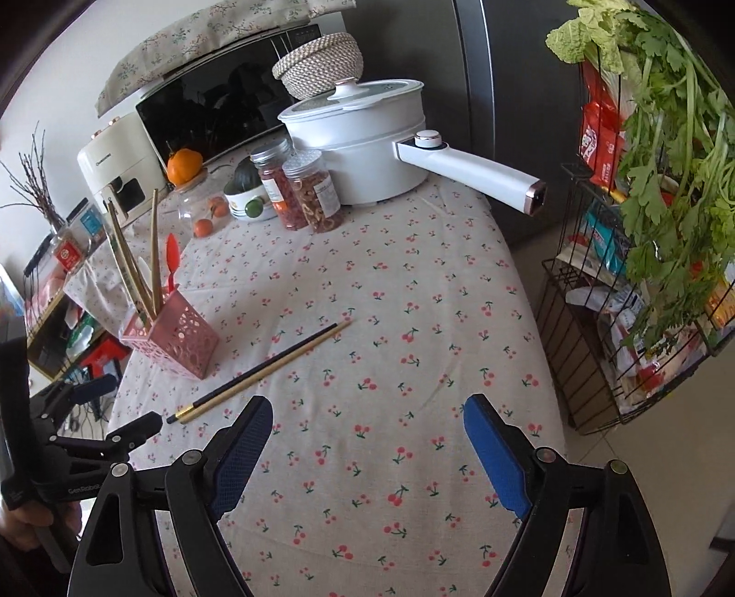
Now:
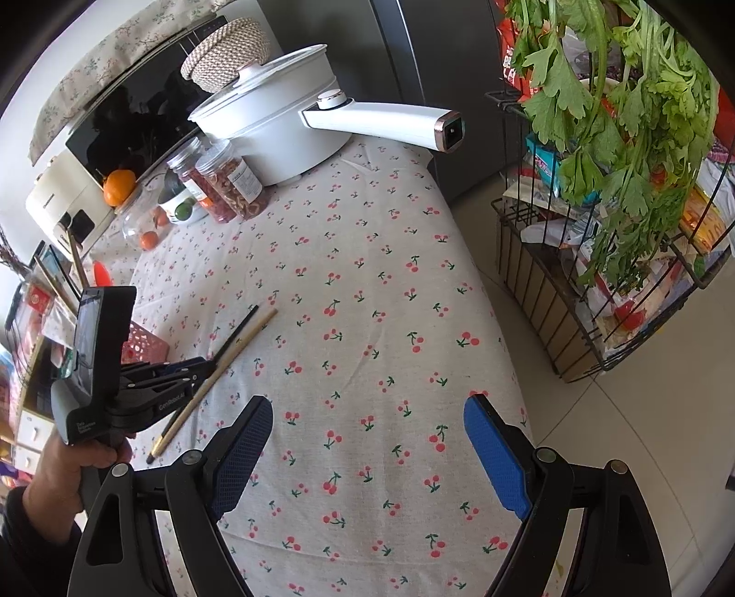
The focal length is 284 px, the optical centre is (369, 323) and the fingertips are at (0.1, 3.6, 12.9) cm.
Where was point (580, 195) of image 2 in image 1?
[640, 277]
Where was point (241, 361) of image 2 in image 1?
[308, 369]
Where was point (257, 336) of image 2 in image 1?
[328, 347]
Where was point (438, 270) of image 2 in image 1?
[508, 318]
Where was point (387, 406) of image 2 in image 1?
[457, 430]
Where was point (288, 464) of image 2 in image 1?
[352, 475]
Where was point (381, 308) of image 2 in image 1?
[457, 343]
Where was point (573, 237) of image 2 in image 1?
[615, 305]
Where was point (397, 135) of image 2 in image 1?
[489, 190]
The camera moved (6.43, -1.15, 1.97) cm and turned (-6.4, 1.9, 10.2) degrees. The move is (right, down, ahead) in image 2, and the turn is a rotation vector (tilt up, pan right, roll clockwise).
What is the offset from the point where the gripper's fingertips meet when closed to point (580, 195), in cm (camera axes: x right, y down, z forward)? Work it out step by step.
Match in image 1: (640, 277)
Lens distortion: too large to triangulate
Depth ≈ 11.1 cm
Right of the camera ≈ 11.5 cm
Down from the camera ≈ -7.0 cm
Offset = (right, down, depth) - fingertips = (11.5, -7.0, 11.1) - (0.1, 3.6, 12.9) = (11.4, -10.6, -1.8) cm
Between the fingers? no
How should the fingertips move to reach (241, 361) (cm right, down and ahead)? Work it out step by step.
Match in image 1: (308, 369)
Lens distortion: too large to triangulate
Depth ≈ 26.1 cm
Right of the camera ≈ -12.8 cm
Down from the camera ≈ 3.8 cm
Offset = (right, down, depth) - fingertips = (-12.8, 3.8, 26.1) - (0.1, 3.6, 12.9) = (-12.9, 0.2, 13.2) cm
Between the fingers? no
